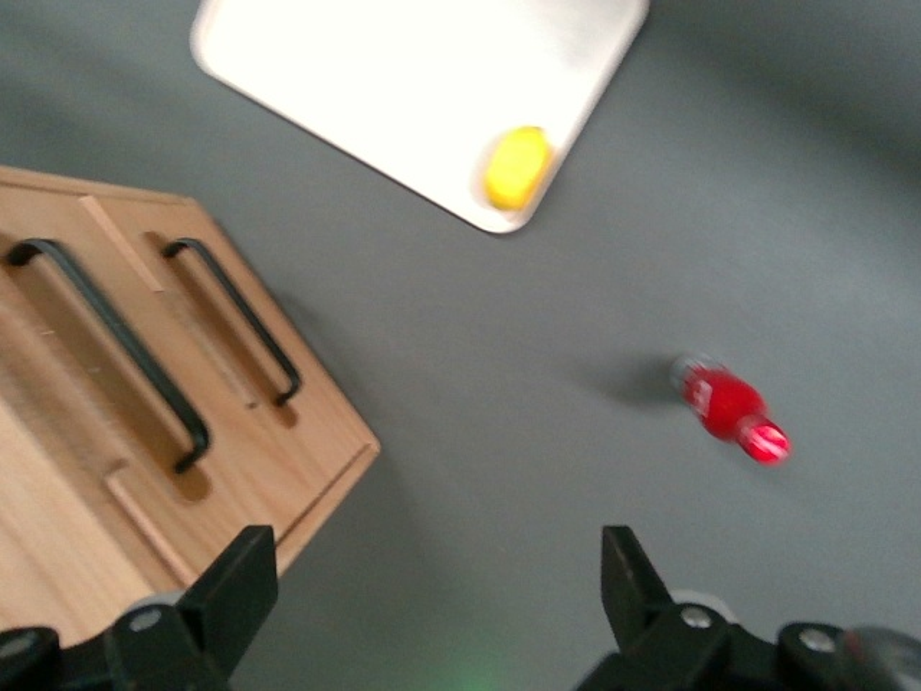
The yellow fruit — how wide is it in reality? Answer in cm.
5.3 cm

closer one? the red bottle / the cream tray
The red bottle

Before I go further, how long is the yellow fruit? Answer in cm.
8.2 cm

Distance from the red bottle located at x=733, y=408 to the cream tray located at x=359, y=87? Answer in cm.
46.1 cm

Tell me the distance from the viewpoint to the yellow fruit. Answer in cm.
51.0 cm

